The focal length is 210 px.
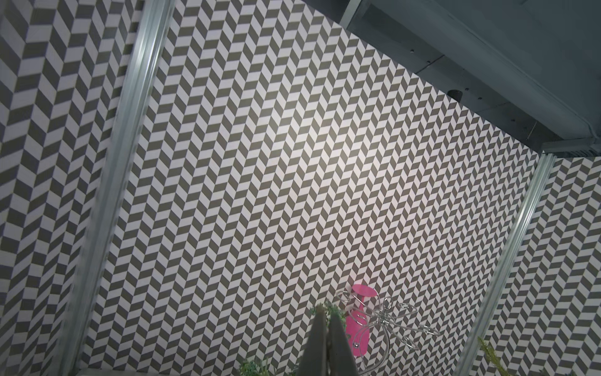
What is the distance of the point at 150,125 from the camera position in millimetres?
477

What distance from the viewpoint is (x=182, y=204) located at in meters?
0.502

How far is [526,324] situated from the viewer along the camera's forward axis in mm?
631

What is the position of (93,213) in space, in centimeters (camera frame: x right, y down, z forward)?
(-44.4, 5.2, 46.8)

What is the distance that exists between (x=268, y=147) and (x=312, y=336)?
1.585 feet

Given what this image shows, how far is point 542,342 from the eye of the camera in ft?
1.933

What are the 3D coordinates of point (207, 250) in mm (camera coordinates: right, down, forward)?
(-227, 145, 523)

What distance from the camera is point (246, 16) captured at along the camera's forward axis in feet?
1.601

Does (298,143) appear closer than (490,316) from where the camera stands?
Yes

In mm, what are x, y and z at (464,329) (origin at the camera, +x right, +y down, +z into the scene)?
(584, 472, 718)

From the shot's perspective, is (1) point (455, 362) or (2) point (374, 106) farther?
(1) point (455, 362)

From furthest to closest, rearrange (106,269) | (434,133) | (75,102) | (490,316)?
(490,316)
(434,133)
(106,269)
(75,102)

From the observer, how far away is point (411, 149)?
23.68 inches

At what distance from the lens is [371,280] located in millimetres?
628

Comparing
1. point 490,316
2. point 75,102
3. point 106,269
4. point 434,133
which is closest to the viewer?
point 75,102

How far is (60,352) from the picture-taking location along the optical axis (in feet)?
1.534

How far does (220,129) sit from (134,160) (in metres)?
0.191

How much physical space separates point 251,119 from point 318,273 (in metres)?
0.422

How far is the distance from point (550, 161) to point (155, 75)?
1.168m

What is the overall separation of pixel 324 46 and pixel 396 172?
0.368 m

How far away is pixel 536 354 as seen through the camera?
595mm

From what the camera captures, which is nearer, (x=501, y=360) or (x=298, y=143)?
(x=298, y=143)

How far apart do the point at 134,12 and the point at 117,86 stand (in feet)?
0.444
